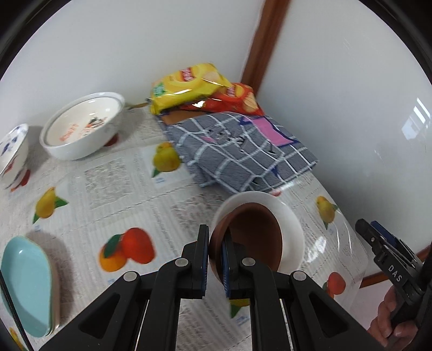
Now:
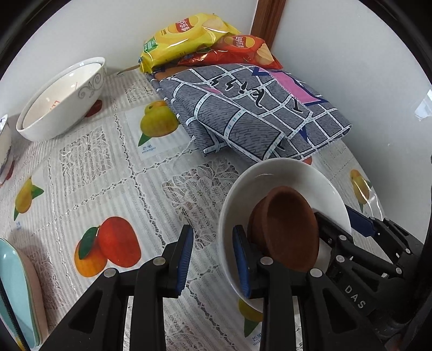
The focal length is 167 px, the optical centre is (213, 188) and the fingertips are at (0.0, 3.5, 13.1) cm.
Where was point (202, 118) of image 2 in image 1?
[200, 162]
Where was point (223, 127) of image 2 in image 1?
[214, 170]
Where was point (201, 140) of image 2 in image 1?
[199, 177]
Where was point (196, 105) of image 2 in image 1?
[196, 152]
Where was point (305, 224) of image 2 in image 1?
[274, 239]
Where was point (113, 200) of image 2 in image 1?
[134, 216]
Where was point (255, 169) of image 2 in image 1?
[235, 198]
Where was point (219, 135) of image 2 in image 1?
[211, 175]
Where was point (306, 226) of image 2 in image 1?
[275, 240]
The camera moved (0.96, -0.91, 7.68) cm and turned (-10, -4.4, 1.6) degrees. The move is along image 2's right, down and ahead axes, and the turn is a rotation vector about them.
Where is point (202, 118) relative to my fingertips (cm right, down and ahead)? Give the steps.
In image 1: (200, 162)
Lens distortion: too large to triangulate
Depth ≈ 15.5 cm
Right of the camera ≈ -1.1 cm
Down from the camera ≈ -6.9 cm
Offset = (right, down, depth) - fingertips = (-1.1, -6.9, 15.5) - (0.0, 3.5, 13.1) = (-1.1, -10.4, 2.4) cm
Between the fingers? no
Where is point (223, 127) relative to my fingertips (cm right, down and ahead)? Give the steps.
In image 1: (214, 170)
Lens distortion: too large to triangulate
Depth ≈ 14.2 cm
Right of the camera ≈ 0.9 cm
Down from the camera ≈ -5.4 cm
Offset = (right, down, depth) - fingertips = (0.9, -5.4, 14.2) - (0.0, 3.5, 13.1) = (0.9, -8.9, 1.1) cm
Between the fingers? no
